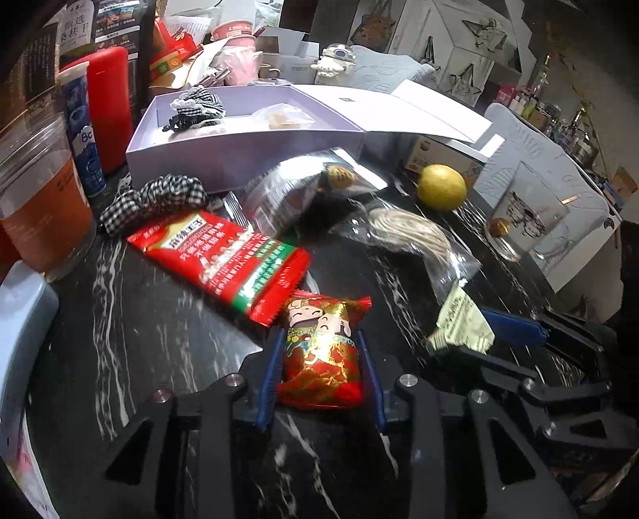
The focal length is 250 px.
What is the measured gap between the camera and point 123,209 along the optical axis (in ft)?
0.450

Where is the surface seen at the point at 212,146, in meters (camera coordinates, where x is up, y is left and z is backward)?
(0.097, 0.083, -0.162)

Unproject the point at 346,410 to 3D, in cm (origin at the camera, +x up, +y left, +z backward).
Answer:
(-7.6, -1.5, -11.7)

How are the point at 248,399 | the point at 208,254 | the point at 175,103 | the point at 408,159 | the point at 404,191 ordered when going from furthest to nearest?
the point at 408,159 > the point at 404,191 > the point at 175,103 > the point at 208,254 > the point at 248,399

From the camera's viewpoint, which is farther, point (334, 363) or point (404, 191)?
point (404, 191)

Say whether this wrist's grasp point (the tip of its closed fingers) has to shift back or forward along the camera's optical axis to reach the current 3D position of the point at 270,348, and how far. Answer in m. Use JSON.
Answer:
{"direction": "back", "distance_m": 0.032}

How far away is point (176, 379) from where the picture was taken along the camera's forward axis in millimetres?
106

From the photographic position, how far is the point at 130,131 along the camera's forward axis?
19.4cm

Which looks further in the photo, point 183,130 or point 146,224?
point 183,130

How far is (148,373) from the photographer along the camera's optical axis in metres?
0.102

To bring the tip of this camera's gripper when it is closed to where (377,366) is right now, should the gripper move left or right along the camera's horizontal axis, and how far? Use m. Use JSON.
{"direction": "right", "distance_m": 0.023}

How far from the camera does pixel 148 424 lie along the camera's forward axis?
5.1cm

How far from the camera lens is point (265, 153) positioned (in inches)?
7.52

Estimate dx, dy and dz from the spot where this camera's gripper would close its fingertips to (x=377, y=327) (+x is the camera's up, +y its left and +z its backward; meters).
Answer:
(-0.003, -0.039, -0.023)

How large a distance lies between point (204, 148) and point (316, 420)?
7.93 inches

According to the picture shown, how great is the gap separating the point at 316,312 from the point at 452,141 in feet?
1.026

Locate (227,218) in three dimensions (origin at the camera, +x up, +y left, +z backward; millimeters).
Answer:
(42, 72, -184)

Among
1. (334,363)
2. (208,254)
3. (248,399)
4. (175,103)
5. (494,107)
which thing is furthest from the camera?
(494,107)

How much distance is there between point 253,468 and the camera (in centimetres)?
8.8

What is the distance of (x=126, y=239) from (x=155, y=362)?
10.4 cm

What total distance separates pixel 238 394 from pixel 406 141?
0.343 m

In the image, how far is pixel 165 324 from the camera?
4.82 inches

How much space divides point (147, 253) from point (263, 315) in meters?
0.099

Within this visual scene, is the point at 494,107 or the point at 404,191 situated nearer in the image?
the point at 404,191

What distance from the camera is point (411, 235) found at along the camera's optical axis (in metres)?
0.174

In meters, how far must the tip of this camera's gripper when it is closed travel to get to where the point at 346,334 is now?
0.026

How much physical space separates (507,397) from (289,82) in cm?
60.0
